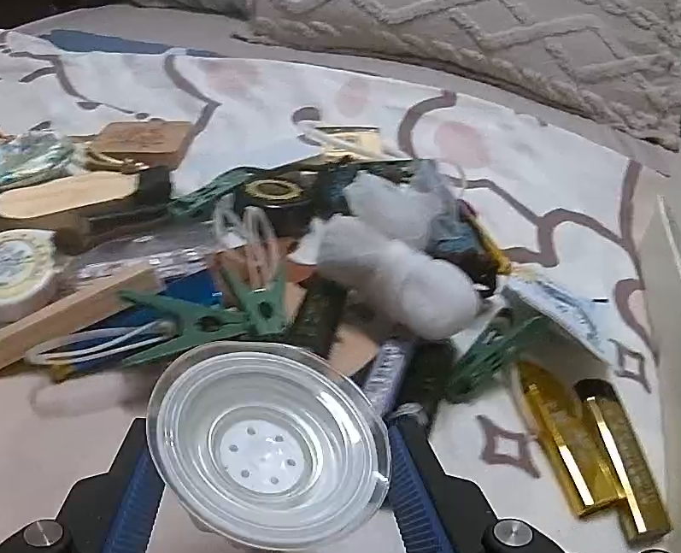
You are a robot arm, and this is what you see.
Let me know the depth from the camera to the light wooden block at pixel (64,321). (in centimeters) 20.2 centimeters
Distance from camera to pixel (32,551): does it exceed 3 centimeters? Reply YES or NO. YES
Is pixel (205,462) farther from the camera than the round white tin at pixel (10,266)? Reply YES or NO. NO
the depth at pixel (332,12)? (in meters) 0.677 meters
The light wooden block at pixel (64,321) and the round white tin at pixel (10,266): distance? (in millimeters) 54 millimeters
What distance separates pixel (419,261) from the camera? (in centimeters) 21.0 centimeters
